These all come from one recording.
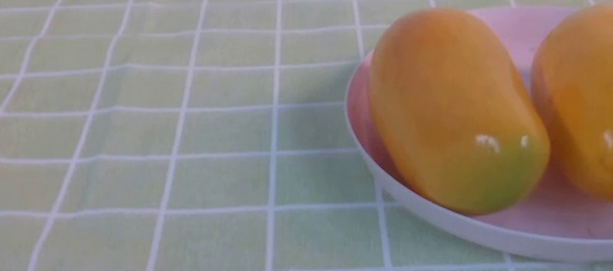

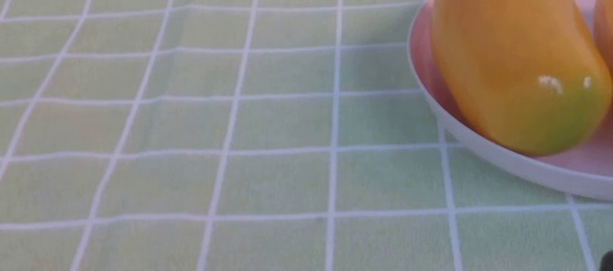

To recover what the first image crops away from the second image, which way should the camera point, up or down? down
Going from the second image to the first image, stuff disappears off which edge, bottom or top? bottom
